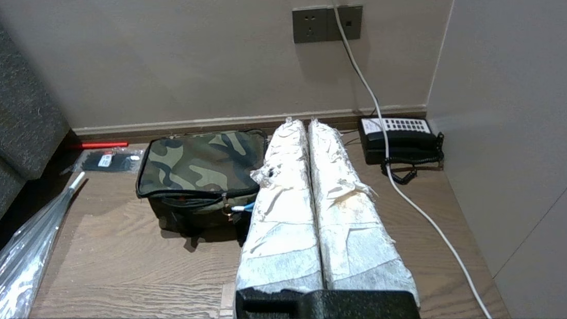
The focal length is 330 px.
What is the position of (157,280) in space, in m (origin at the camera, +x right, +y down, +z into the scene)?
(-0.299, 0.285, 0.785)

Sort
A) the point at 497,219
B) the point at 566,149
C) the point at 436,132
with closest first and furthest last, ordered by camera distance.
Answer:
the point at 566,149, the point at 497,219, the point at 436,132

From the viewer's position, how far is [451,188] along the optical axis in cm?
89.4

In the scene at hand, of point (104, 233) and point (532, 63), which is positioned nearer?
point (532, 63)

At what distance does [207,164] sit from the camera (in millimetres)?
798

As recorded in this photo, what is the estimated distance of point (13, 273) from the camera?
787 millimetres

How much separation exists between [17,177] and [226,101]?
0.597 meters

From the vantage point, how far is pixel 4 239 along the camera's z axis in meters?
0.870

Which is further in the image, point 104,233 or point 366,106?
point 366,106

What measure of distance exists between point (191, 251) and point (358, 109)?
63.9 cm

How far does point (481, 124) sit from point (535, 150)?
0.171 m

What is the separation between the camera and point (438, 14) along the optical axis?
826 millimetres

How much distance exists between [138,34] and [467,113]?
84.9 cm

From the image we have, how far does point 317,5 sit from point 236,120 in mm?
430

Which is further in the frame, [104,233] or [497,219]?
[104,233]

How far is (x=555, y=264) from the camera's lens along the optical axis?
1.808 ft

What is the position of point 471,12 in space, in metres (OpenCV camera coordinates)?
(0.420, -0.328, 0.737)

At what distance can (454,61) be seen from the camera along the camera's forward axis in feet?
2.737

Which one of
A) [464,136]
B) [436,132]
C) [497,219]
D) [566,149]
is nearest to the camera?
[566,149]

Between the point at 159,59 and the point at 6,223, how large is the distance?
0.623 meters

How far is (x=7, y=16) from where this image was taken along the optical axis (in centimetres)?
80.9

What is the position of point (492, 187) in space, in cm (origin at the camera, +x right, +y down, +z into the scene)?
(44.4, 6.0, 71.3)

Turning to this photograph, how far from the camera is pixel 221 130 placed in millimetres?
1080
